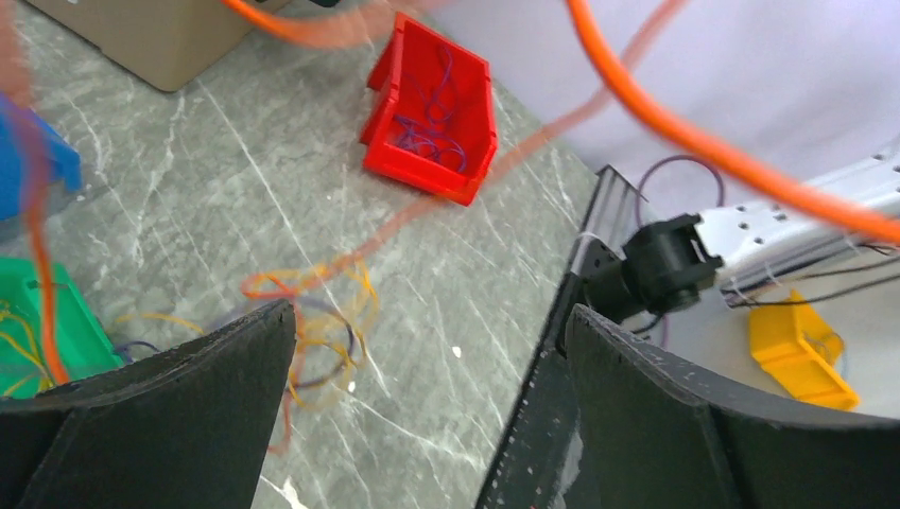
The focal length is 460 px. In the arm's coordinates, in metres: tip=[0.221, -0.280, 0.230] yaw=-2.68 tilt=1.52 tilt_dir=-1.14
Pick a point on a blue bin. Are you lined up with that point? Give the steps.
Blue bin: at (64, 156)
Spot straight below the gripper: (270, 447)
Gap right in the picture ≈ -0.161 m
Gap up in the picture ≈ 0.123 m
Picture right, in the arm's axes = (cos(yaw), sin(yaw)) = (cos(-2.68), sin(-2.68)) = (-0.895, -0.445)
Picture up, in the arm's axes = (-sin(yaw), cos(yaw)) = (0.445, -0.895)
Move = gap right * picture right + gap up * picture up = -0.161 * (-0.895, -0.445) + 0.123 * (0.445, -0.895) = (0.199, -0.038) m
Target = tip + move = (0.221, -0.280) + (0.199, -0.038) = (0.420, -0.318) m
Distance to move = sqrt(0.199^2 + (-0.038)^2) = 0.203 m
Lined up (within 0.02 m)? 0.203 >= 0.02, so no
